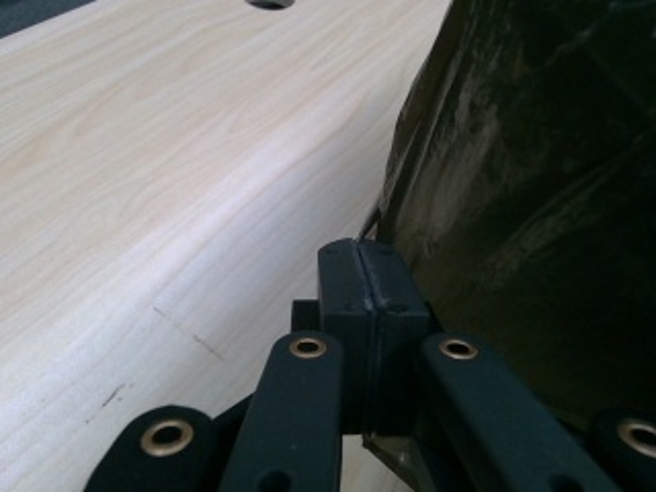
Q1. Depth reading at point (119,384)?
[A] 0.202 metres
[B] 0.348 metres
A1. [A] 0.202 metres

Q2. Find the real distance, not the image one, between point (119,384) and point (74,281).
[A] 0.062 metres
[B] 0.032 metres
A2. [A] 0.062 metres

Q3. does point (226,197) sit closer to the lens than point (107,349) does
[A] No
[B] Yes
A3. [A] No

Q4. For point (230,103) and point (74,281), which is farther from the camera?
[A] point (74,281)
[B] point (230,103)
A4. [B] point (230,103)

